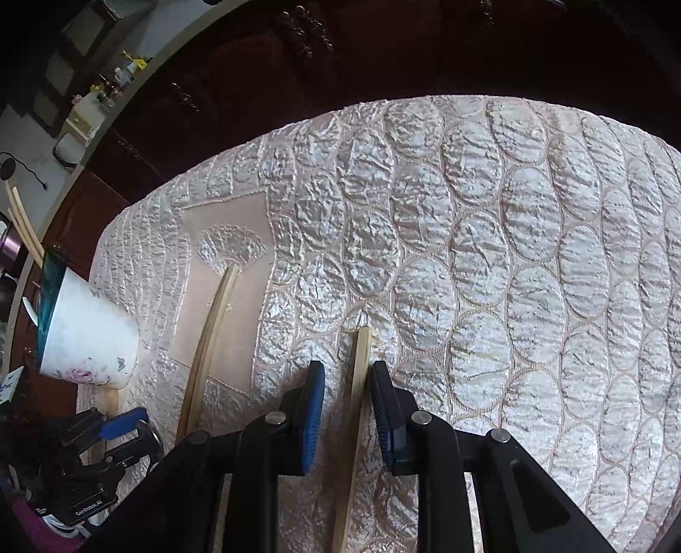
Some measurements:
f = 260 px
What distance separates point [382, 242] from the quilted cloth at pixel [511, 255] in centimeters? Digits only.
6.4
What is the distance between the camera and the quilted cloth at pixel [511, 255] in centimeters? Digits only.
10.2
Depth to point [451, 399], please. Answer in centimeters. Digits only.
10.2
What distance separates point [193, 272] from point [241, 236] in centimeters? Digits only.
6.1
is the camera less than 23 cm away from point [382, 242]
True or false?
True
